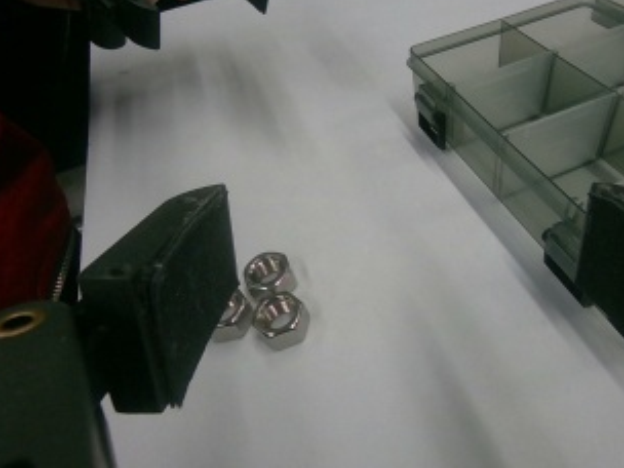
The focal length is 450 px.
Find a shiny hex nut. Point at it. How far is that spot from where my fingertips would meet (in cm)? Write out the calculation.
Where the fingertips would meet: pixel (410, 247), depth ≈ 11.2 cm
Shiny hex nut: pixel (235, 321), depth ≈ 19.1 cm
Forward = object depth - fingertip depth = 19.1 - 11.2 = 7.9 cm
Right of the fingertips ≈ -6.9 cm
Down from the fingertips ≈ 3.6 cm
Total distance = √(forward² + right² + down²) = √(7.9² + (-6.9)² + 3.6²) = 11.1 cm
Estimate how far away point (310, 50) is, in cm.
36.7
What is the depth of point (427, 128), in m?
0.26
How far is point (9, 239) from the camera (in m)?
0.26
